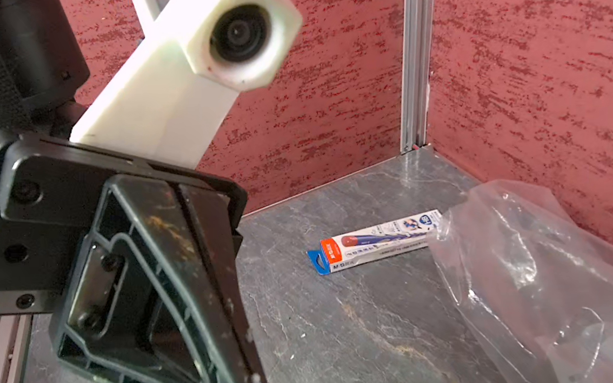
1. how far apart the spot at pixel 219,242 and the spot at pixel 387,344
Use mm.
390 mm.
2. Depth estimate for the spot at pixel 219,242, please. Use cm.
13.1 cm.
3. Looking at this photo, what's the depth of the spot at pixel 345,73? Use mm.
701 mm.
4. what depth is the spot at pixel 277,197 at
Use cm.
76.5 cm.
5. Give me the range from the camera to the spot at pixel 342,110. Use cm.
73.3 cm.
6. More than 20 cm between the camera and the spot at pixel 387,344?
Yes.
